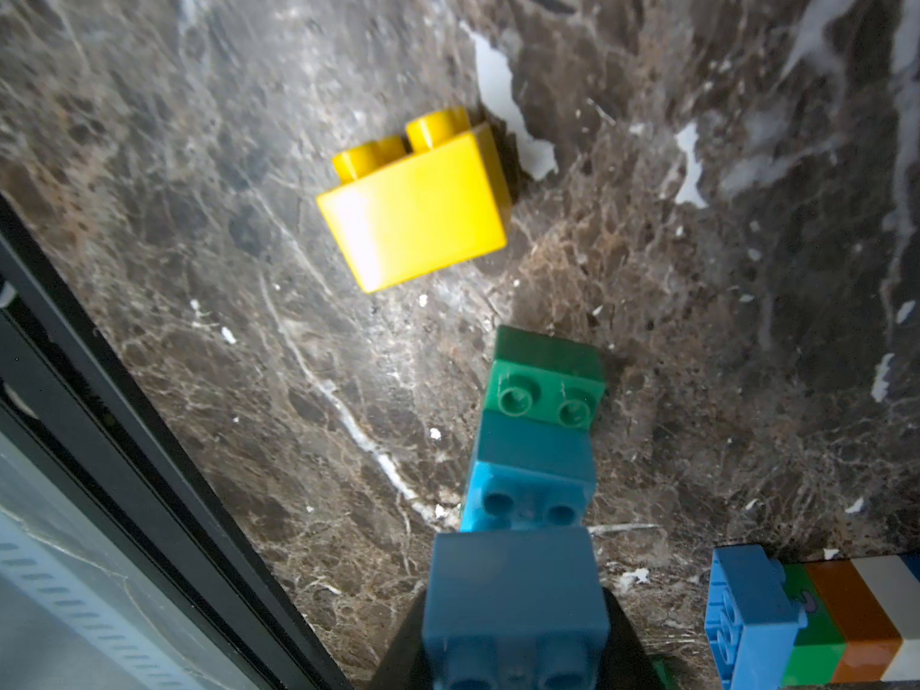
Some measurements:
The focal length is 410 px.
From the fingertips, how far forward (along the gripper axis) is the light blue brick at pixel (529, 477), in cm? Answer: I'd say 1.7cm.
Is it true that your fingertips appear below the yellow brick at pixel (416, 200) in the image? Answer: Yep.
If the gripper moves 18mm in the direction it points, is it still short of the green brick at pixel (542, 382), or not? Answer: Yep
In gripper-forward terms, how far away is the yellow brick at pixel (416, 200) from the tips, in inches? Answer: Roughly 0.7in.
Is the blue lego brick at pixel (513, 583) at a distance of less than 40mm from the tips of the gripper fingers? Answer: Yep
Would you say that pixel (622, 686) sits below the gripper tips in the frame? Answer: Yep.
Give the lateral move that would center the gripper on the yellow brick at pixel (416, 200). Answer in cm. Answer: It comes to 1.8cm left.
